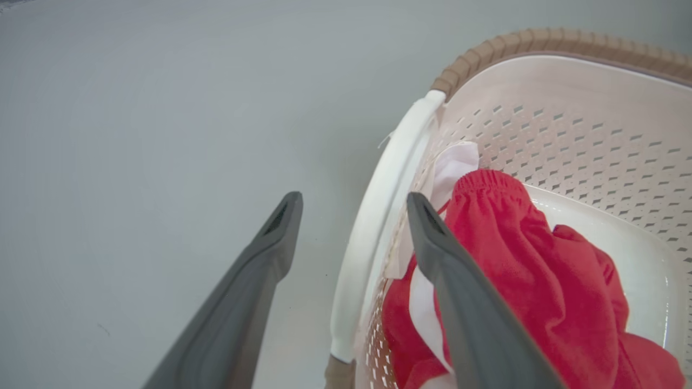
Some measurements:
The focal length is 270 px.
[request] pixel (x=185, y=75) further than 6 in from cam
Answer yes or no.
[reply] yes
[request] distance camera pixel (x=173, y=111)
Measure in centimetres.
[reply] 28.7
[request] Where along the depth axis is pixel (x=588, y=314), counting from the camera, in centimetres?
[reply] 11.2
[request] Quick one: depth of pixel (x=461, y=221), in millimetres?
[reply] 139
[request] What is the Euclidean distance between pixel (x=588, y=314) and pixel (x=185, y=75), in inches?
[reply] 15.4
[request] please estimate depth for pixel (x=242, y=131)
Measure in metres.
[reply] 0.275
